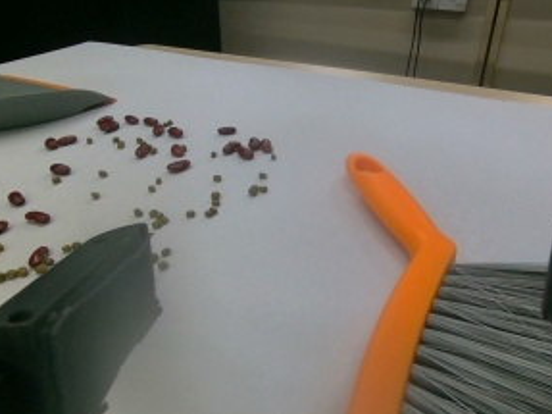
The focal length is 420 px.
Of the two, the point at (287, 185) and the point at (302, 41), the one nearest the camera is the point at (287, 185).
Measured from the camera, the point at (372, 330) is 165 mm away.
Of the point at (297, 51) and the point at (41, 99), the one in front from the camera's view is the point at (41, 99).
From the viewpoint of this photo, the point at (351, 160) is 261 mm away.
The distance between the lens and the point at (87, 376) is 67 mm.
